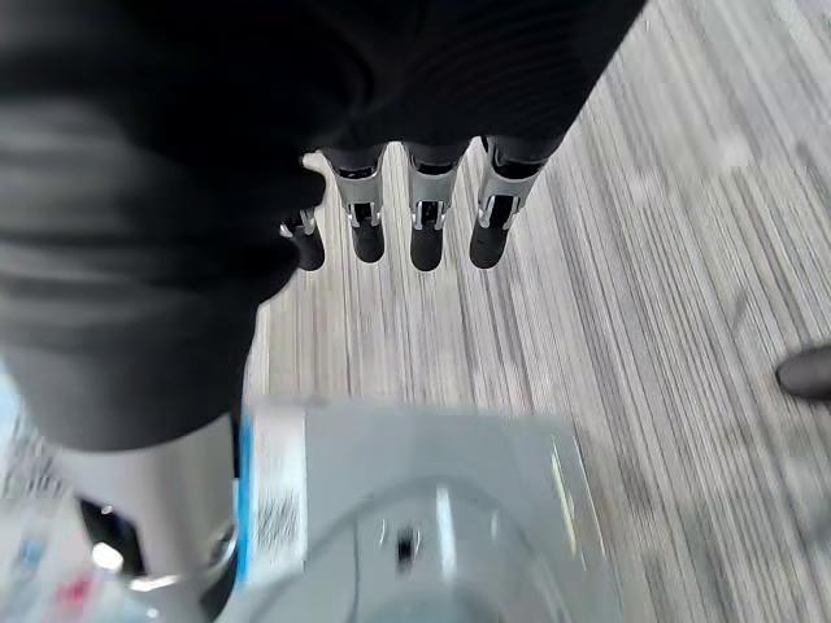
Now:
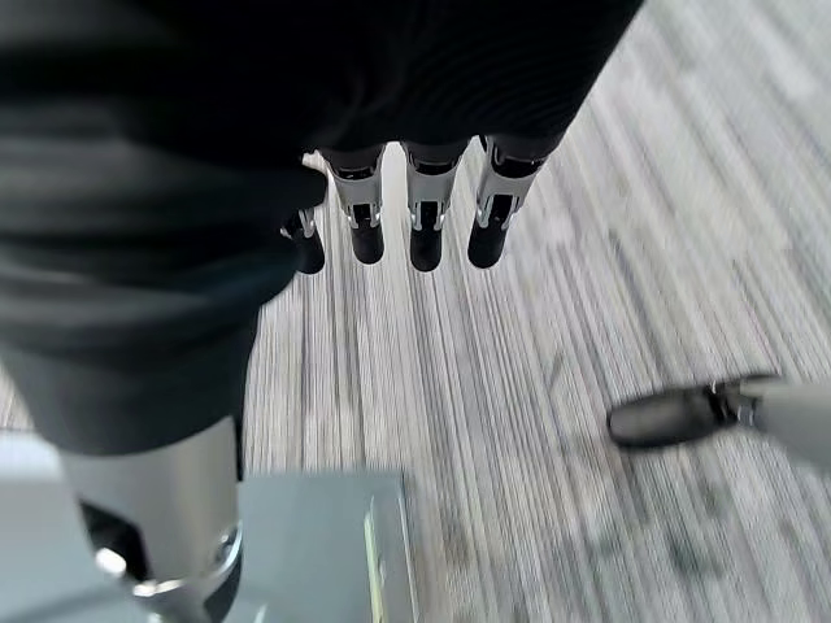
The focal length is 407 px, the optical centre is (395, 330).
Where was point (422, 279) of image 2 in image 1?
[574, 235]
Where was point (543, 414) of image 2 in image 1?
[727, 357]
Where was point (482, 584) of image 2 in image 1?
[668, 523]
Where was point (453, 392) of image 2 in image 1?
[620, 342]
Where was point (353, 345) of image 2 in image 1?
[510, 308]
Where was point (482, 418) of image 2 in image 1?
[655, 366]
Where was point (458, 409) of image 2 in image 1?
[627, 358]
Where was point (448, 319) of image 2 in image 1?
[607, 271]
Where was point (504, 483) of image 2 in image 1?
[685, 428]
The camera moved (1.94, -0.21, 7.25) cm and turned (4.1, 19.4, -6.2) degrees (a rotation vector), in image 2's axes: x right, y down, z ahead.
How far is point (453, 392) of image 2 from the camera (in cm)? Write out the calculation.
Match in image 1: (620, 342)
Lens distortion: small
Without the rotation = (620, 342) rotated by (-4.1, -19.4, 6.2) degrees = (461, 383)
Disparity in y = 383 - 392 = -9 px, too small to triangulate
Depth by eye ≈ 56.1 cm
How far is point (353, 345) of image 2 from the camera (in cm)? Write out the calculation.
Match in image 1: (510, 308)
Lens distortion: small
Without the rotation = (510, 308) rotated by (-4.1, -19.4, 6.2) degrees = (369, 342)
Disparity in x = 369 - 353 = 16 px
Pixels from centre = 369 - 395 = -26 px
Depth = (focal length · move right - pixels from centre · move ahead) / disparity = (407 · 1.94 - (-26) · 7.25) / 16 = (789.58 - (-188.5)) / 16 = 978.08 / 16 = 61.1 cm
